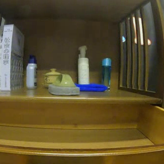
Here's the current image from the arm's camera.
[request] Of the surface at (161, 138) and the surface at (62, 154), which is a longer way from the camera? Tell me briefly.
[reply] The surface at (161, 138), by depth.
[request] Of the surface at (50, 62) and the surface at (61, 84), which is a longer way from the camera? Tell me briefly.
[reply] The surface at (50, 62), by depth.
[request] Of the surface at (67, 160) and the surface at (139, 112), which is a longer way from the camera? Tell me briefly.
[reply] The surface at (139, 112), by depth.
